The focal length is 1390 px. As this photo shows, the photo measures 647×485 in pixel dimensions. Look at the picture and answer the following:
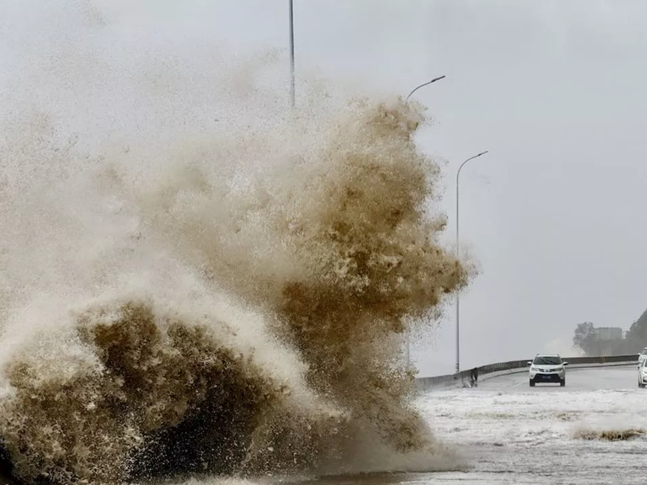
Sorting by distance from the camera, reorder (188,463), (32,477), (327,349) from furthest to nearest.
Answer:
(327,349), (188,463), (32,477)

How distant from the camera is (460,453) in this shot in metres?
20.2

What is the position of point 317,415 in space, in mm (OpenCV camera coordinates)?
(-79, 2141, 17210)

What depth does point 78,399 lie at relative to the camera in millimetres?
13593

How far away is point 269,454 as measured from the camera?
654 inches

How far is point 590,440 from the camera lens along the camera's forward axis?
74.6 feet

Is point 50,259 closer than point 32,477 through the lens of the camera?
No

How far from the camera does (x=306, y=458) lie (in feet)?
56.8

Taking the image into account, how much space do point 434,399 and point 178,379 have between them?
2642cm

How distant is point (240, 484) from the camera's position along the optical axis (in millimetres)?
14298

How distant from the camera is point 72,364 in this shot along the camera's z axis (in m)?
13.6

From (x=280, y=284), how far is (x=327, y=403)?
167cm

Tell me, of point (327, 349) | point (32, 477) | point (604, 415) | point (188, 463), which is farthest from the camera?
point (604, 415)

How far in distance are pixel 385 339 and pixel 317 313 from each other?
1565mm

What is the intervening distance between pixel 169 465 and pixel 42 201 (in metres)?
4.36

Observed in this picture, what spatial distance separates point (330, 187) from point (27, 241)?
12.8 feet

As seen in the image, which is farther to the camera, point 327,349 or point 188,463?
point 327,349

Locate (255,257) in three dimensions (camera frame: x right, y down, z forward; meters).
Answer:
(-0.88, 0.20, 18.07)

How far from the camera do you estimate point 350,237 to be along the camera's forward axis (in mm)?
17966

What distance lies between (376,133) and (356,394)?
3.60 m

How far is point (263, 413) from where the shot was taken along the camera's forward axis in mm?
16084

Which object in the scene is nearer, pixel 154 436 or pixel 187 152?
pixel 154 436

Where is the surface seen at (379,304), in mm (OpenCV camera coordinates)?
(741, 821, 18347)
